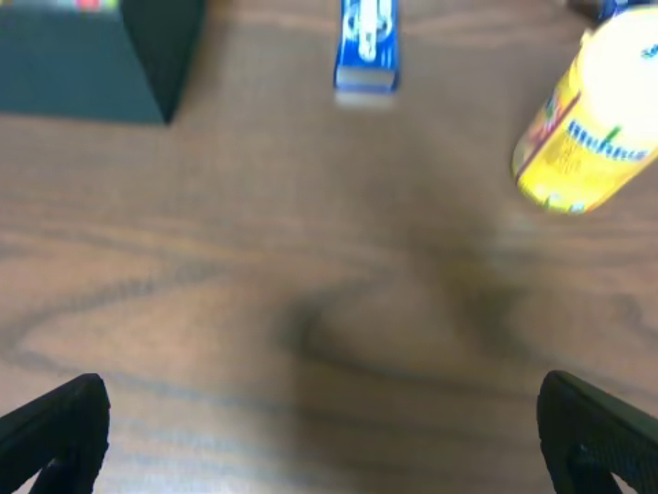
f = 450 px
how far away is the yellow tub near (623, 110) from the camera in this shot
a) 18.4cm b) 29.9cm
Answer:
a)
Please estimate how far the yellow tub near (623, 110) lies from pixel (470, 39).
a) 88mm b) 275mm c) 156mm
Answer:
c)
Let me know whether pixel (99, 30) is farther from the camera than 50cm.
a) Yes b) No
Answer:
b)
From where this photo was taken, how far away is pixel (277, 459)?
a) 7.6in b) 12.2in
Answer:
a)
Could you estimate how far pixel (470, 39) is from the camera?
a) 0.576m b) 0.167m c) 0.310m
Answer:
c)
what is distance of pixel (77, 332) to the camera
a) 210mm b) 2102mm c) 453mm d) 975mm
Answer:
a)
